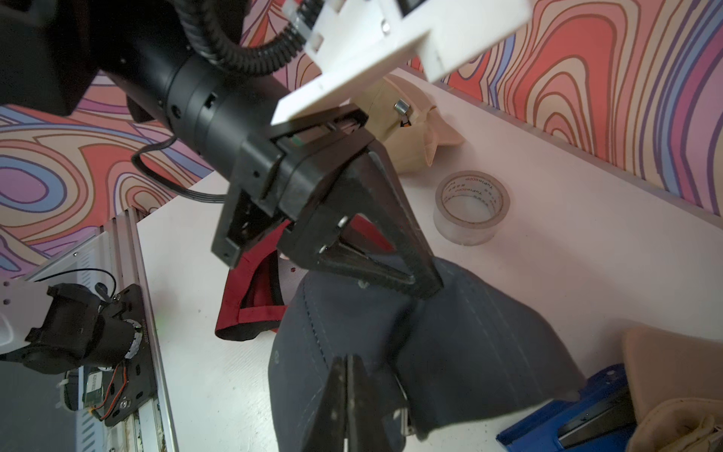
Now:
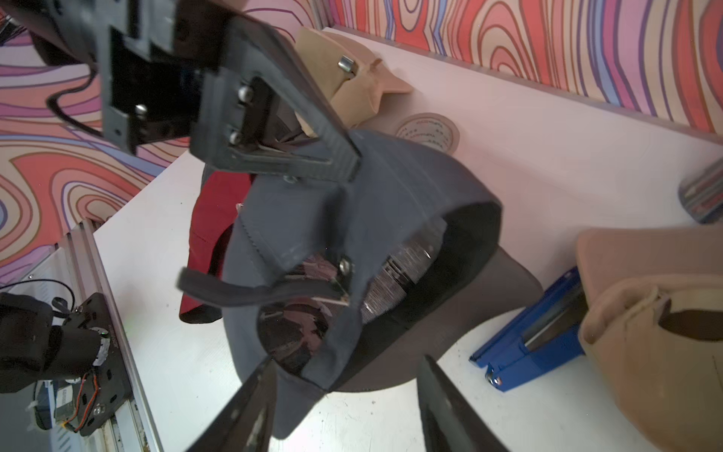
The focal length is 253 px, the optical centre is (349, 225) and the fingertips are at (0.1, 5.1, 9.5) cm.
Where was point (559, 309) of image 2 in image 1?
[599, 409]
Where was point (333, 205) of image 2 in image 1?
[402, 315]
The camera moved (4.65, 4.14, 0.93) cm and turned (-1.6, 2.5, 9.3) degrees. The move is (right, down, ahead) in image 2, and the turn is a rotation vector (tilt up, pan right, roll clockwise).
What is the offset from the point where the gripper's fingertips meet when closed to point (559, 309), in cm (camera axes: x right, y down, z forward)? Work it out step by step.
Same point in image 1: (599, 409)
Lens distortion: small, but non-square pixels can throw off triangulation
Depth by eye ~ 25.3 cm
Right of the camera ~ 21.1 cm
Down from the camera ~ 7.8 cm
Offset = (right, down, depth) - fingertips = (21.1, 7.8, 25.3) - (0.1, 5.1, 9.5) = (21.0, 2.7, 15.8) cm
Would closing now pinch that exact spot? no
